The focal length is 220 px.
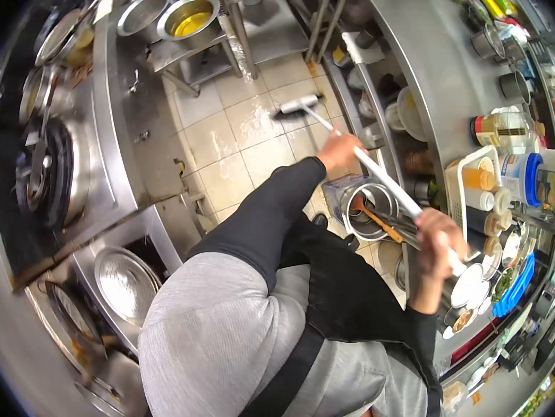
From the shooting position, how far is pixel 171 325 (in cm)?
11.6

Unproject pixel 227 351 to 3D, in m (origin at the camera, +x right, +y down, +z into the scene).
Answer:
(-0.033, 0.092, 0.113)

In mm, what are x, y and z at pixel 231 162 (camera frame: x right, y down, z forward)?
(-298, -294, 1343)

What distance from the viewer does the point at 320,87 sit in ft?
3.994

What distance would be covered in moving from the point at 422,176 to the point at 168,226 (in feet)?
3.766

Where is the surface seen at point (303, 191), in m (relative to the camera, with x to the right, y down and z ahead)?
(0.048, -0.032, 0.402)

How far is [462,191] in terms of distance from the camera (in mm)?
394

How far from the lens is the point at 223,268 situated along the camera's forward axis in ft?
0.570

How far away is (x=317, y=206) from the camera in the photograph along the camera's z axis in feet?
4.521

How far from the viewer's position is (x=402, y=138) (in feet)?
2.388

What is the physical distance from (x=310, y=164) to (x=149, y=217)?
20.72 inches

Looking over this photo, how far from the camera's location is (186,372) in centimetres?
9.6

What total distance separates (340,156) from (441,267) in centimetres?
34.7

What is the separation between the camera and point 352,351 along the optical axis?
0.567 ft

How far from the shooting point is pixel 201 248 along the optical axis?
21.2 cm
